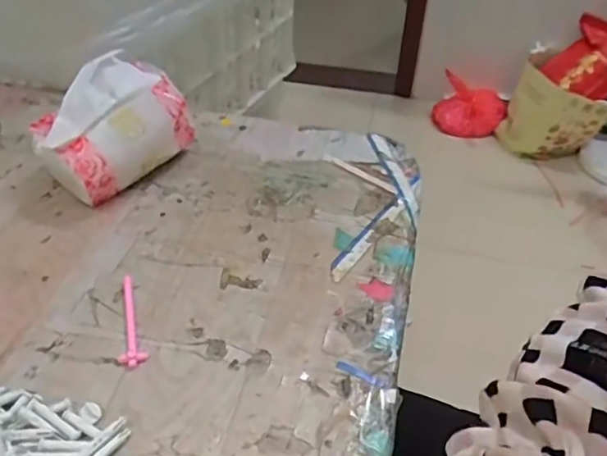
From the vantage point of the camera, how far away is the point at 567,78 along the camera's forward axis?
6.247 feet

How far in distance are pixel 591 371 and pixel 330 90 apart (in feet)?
6.567

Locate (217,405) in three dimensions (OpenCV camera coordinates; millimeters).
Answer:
(-60, 124, 387)

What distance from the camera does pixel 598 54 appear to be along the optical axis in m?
1.957

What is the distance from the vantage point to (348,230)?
1.697 feet

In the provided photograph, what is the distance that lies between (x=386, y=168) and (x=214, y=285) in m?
0.231

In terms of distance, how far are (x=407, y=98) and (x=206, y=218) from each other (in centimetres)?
189.9

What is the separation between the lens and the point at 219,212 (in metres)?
0.536

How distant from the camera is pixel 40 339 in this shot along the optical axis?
0.427 metres

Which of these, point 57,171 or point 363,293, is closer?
point 363,293

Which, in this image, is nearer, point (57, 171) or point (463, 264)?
point (57, 171)

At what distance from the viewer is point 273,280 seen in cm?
47.0

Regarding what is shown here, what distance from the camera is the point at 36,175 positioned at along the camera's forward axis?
58.1cm

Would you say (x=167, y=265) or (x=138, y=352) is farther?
(x=167, y=265)

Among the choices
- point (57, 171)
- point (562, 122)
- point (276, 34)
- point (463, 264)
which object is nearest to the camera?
point (57, 171)

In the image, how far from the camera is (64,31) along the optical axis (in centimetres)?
68.0

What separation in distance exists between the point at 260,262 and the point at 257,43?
806 mm

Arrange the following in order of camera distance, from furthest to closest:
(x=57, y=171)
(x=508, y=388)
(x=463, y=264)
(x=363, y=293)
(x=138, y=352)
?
1. (x=463, y=264)
2. (x=57, y=171)
3. (x=363, y=293)
4. (x=138, y=352)
5. (x=508, y=388)

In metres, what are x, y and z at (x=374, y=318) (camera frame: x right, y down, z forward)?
(0.056, 0.072, 0.439)

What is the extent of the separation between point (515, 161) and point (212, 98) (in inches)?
50.46

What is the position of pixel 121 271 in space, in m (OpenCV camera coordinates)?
(-0.156, 0.037, 0.476)

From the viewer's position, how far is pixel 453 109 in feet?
6.710

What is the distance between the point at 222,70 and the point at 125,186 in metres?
0.576
